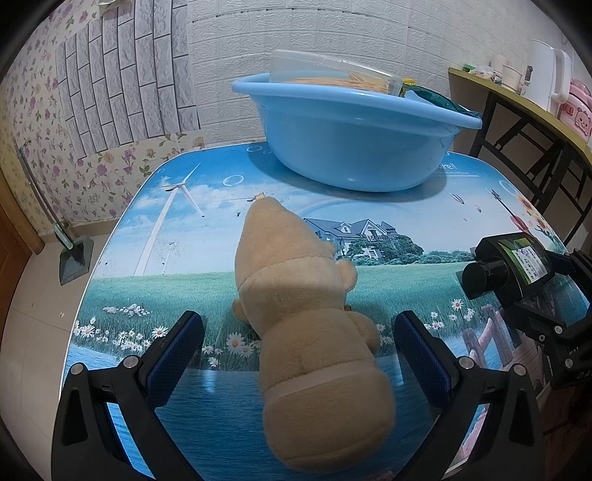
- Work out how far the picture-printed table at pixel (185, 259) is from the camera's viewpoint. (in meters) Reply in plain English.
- The depth of the picture-printed table at pixel (185, 259) is 0.146 m.
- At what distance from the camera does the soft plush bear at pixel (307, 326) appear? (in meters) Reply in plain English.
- The z-distance from the camera to the soft plush bear at pixel (307, 326) is 0.074 m.
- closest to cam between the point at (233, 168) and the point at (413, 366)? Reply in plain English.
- The point at (233, 168) and the point at (413, 366) differ in depth, and the closer of them is the point at (413, 366).
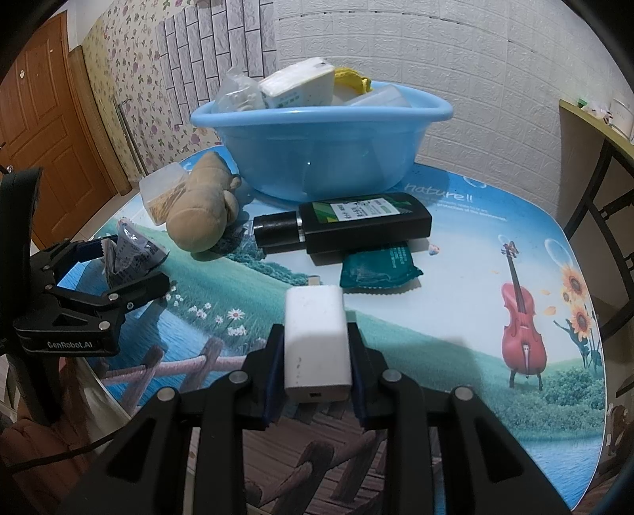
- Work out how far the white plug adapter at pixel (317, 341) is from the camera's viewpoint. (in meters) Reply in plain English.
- The depth of the white plug adapter at pixel (317, 341) is 0.093 m.
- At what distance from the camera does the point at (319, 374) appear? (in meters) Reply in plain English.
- The z-distance from the camera to the point at (319, 374) is 0.085 m.
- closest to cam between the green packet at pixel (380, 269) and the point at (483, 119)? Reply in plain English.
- The green packet at pixel (380, 269) and the point at (483, 119) differ in depth, and the closer of them is the green packet at pixel (380, 269).
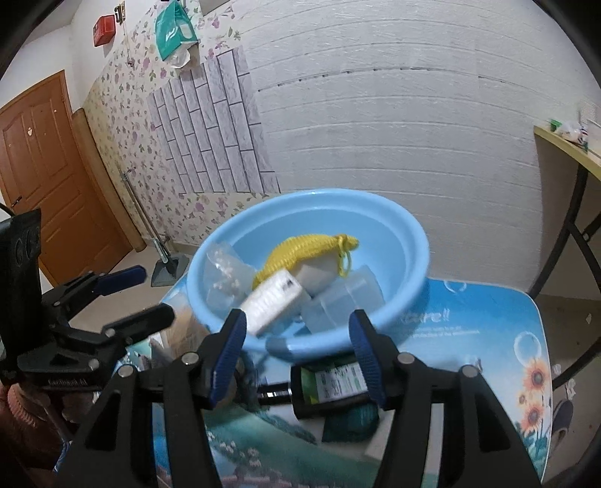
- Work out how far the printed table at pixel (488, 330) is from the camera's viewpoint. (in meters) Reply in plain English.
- The depth of the printed table at pixel (488, 330) is 0.192 m.
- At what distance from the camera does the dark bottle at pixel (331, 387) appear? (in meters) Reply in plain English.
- The z-distance from the camera to the dark bottle at pixel (331, 387) is 0.173 m.
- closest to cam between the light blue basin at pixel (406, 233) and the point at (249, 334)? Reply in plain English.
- The light blue basin at pixel (406, 233) and the point at (249, 334) differ in depth, and the closer of them is the point at (249, 334).
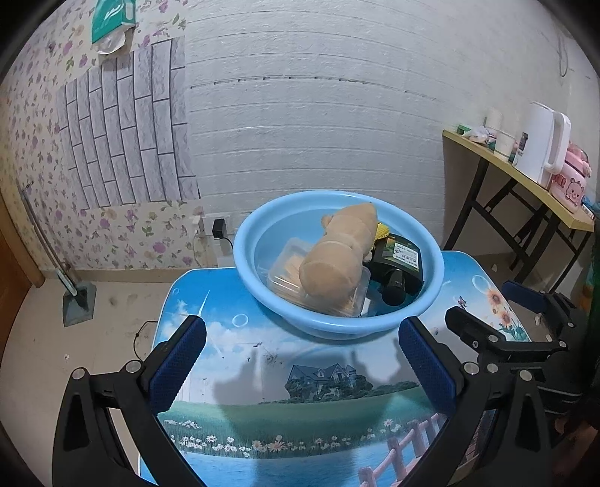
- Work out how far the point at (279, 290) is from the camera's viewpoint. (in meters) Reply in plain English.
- The depth of the point at (279, 290) is 0.211 m.
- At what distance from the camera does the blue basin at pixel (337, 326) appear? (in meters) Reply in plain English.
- The z-distance from the camera to the blue basin at pixel (337, 326) is 0.176 m.
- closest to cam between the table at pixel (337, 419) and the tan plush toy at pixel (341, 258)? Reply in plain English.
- The table at pixel (337, 419) and the tan plush toy at pixel (341, 258) differ in depth, and the closer of them is the tan plush toy.
